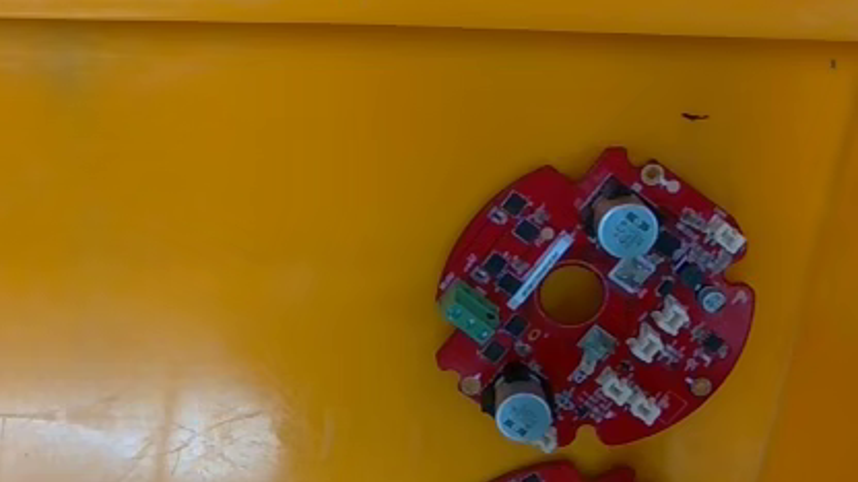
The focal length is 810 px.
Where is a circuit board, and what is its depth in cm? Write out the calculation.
Position in the image: (667, 322)
Opposite edges: (491, 413), (700, 194)
Apparent size = sqrt((700 - 491)**2 + (413 - 194)**2) = 303 px
Actual size ~ 8.8 cm
Distance = focal length * actual size / apparent size = 810 * 8.8 / 303 = 23.5 cm
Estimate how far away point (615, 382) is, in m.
0.243
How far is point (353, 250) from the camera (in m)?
0.243
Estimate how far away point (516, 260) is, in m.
0.239
